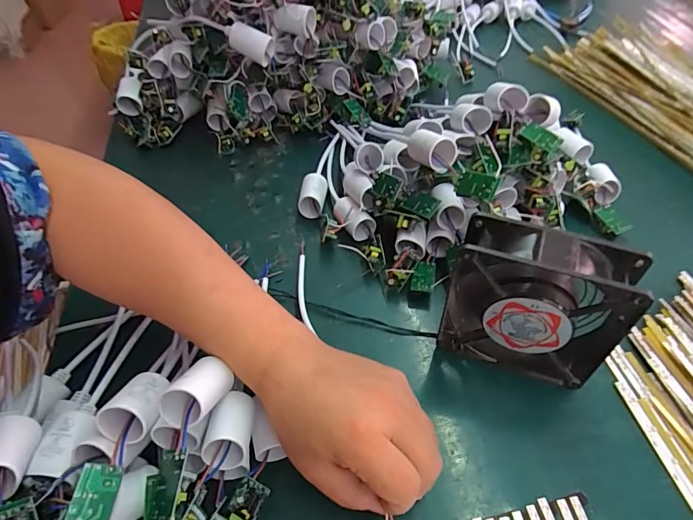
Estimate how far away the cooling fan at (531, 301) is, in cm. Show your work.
Edges: (454, 257), (645, 313)
Physical span ≈ 14.8 cm
Span in the image = √((645 − 454)² + (313 − 257)²) = 199 px
Focal length ≈ 430 px
Distance from the camera = focal length × physical span ÷ span in the image = 430 × 14.8 ÷ 199 = 32.0 cm
